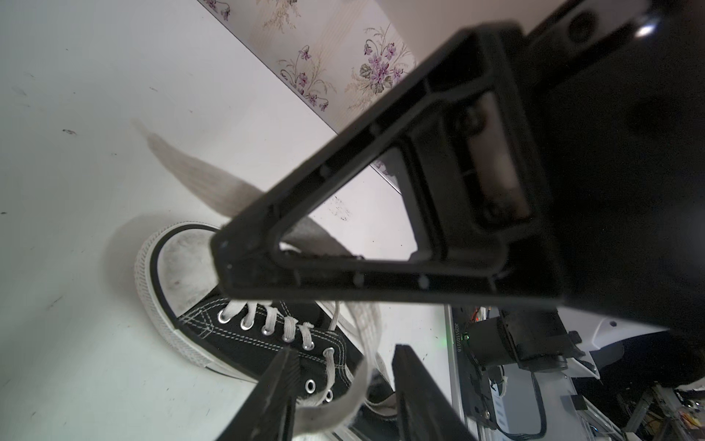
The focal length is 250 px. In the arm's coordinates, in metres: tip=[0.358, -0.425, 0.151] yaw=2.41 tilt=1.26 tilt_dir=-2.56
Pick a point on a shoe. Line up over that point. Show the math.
Shoe: pixel (228, 336)
Going straight down, the gripper lands at: (227, 396)
Gap right in the picture ~ -0.019 m
Gap up in the picture ~ 0.027 m
Picture right, in the arm's axes = (cos(yaw), sin(yaw)) = (cos(2.41), sin(2.41)) = (-0.744, 0.668)
Picture up, in the arm's axes = (-sin(yaw), cos(yaw)) = (-0.668, -0.744)
Move = gap right * picture right + gap up * picture up = -0.019 * (-0.744, 0.668) + 0.027 * (-0.668, -0.744) = (-0.004, -0.033) m
Target = tip + move = (0.358, -0.425) + (-0.004, -0.033) = (0.354, -0.458) m
Length of the move = sqrt((-0.004)**2 + (-0.033)**2) = 0.033 m
Already lined up (within 0.02 m)? 0.033 >= 0.02, so no
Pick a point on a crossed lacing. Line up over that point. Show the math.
Crossed lacing: pixel (324, 394)
Going straight down, the gripper lands at: (227, 396)
Gap right in the picture ~ 0.062 m
Gap up in the picture ~ 0.002 m
Picture right, in the arm's axes = (cos(yaw), sin(yaw)) = (cos(2.41), sin(2.41)) = (-0.744, 0.668)
Picture up, in the arm's axes = (-sin(yaw), cos(yaw)) = (-0.668, -0.744)
Move = gap right * picture right + gap up * picture up = 0.062 * (-0.744, 0.668) + 0.002 * (-0.668, -0.744) = (-0.047, 0.040) m
Target = tip + move = (0.358, -0.425) + (-0.047, 0.040) = (0.311, -0.385) m
Length of the move = sqrt((-0.047)**2 + 0.040**2) = 0.062 m
Already lined up (within 0.02 m)? 0.062 >= 0.02, so no
